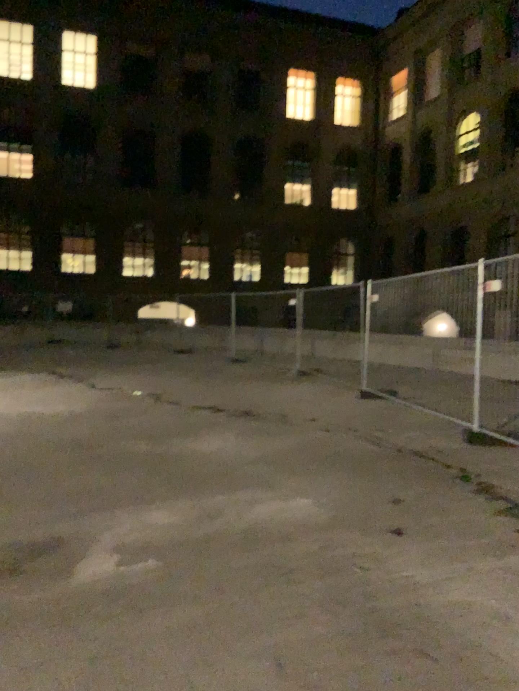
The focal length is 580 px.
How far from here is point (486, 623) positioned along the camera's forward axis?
241 cm

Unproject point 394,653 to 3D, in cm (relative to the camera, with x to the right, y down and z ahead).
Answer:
(51, 118, 217)

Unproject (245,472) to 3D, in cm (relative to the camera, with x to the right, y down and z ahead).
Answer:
(-10, 110, 474)

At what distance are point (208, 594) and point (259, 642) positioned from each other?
1.50 ft

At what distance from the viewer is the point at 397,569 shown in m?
2.93

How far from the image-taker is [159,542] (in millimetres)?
3250

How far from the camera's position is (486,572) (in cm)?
293

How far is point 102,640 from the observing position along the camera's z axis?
2.26 metres

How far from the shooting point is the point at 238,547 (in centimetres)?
318

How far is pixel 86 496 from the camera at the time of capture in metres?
4.06

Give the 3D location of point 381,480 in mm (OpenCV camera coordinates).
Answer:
(969, 1127, 4574)

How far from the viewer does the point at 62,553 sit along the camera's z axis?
3.10 metres

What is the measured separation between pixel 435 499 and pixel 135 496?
2127 mm

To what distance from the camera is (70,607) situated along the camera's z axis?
2508 mm
